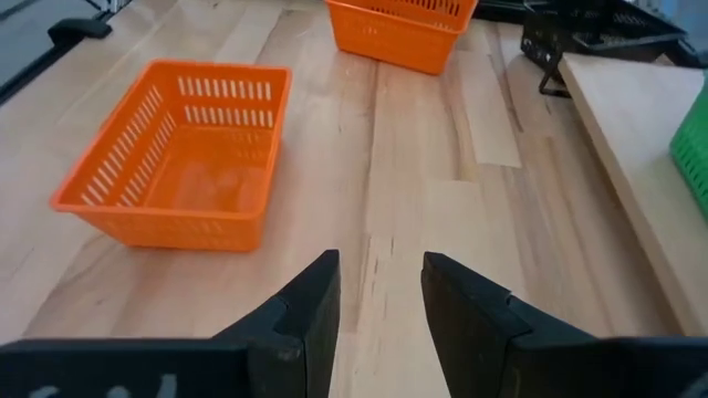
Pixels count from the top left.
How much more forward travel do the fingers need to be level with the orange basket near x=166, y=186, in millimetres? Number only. 160
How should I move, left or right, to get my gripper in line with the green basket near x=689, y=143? right
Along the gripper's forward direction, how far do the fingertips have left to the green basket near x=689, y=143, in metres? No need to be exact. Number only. 0.15
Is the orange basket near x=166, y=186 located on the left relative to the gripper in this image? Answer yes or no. Yes
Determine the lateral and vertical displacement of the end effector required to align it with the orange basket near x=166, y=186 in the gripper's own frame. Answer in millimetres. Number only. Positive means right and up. [-152, -28]
